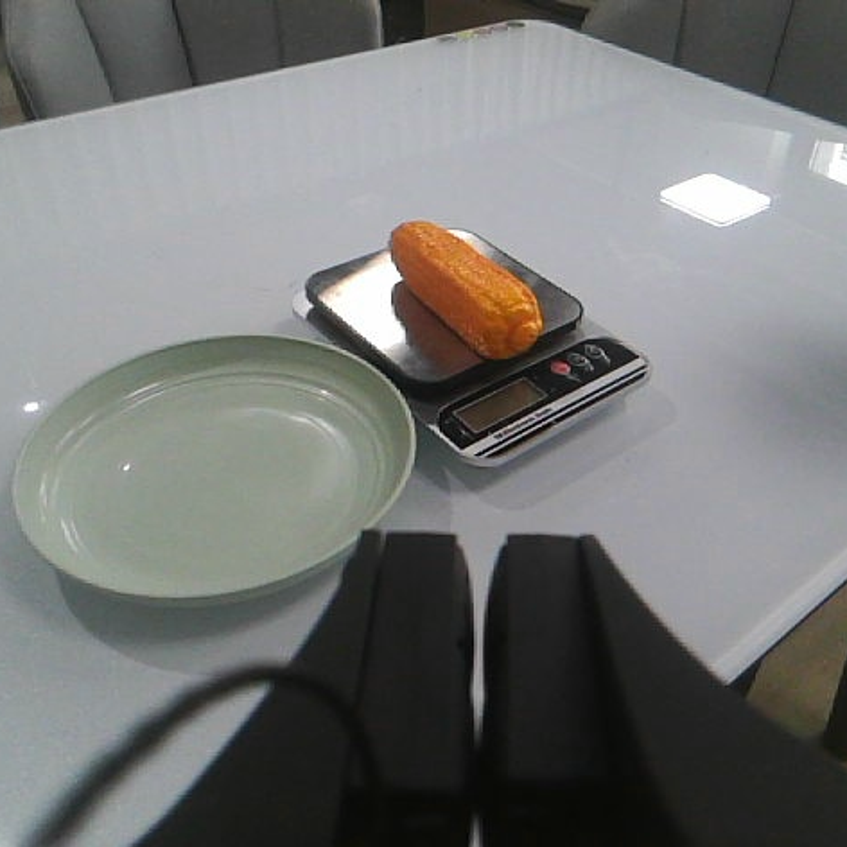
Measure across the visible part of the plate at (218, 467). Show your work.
Real size ≈ 19.2 cm
Edges: (14, 505), (413, 434)
Size in the image = √((413 - 14)² + (505 - 434)²) = 405 px
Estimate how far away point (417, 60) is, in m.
1.03
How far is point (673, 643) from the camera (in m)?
0.09
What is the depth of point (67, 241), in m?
0.67
